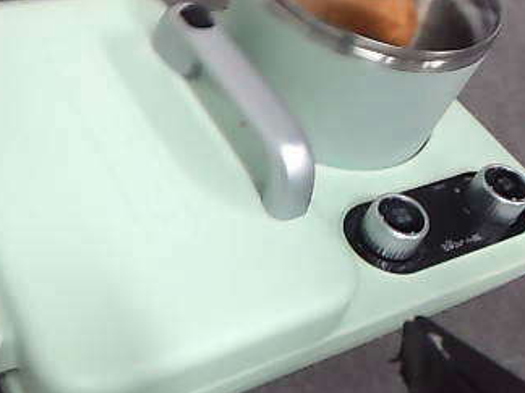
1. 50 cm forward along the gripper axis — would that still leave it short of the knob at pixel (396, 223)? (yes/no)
no
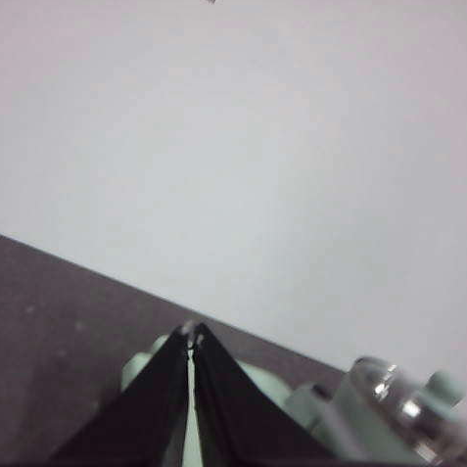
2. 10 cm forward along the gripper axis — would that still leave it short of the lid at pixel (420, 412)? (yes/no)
yes
